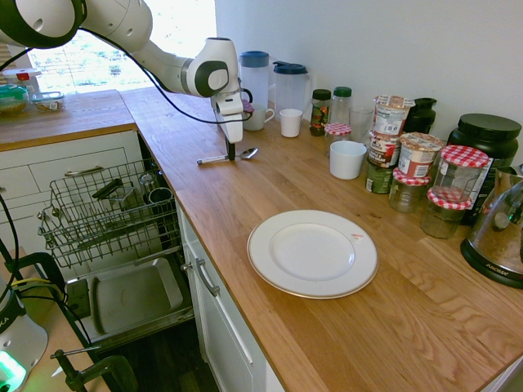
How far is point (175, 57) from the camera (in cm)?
77.8
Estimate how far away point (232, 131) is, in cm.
84.4
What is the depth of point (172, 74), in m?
0.768
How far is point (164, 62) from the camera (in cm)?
77.3
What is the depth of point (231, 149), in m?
0.968
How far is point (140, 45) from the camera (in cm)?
59.0
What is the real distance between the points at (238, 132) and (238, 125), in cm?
2.0
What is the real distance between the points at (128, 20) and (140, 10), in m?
0.032
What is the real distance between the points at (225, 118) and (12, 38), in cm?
47.6
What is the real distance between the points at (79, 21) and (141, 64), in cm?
29.2
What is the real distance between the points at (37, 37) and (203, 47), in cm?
42.1
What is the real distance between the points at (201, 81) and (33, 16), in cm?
37.8
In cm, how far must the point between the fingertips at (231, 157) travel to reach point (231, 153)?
2.2
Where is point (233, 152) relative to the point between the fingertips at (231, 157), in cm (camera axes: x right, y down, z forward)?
0.7, -1.2, -2.3
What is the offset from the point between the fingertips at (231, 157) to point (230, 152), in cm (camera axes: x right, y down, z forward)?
0.0, -1.2, -2.5
